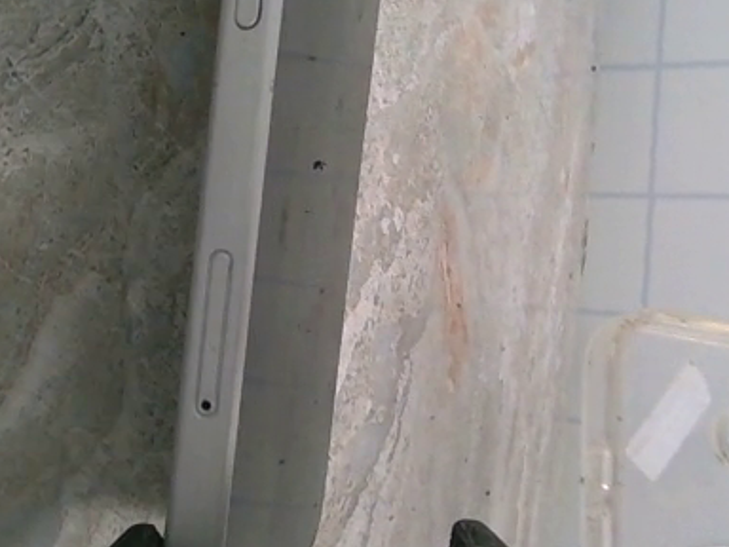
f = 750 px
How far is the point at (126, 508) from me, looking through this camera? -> around 11.1 cm
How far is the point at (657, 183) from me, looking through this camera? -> around 44.9 cm
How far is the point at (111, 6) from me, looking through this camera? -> around 10.4 cm
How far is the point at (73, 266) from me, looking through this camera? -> around 10.0 cm
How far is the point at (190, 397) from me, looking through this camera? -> around 8.4 cm
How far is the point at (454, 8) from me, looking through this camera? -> around 21.9 cm
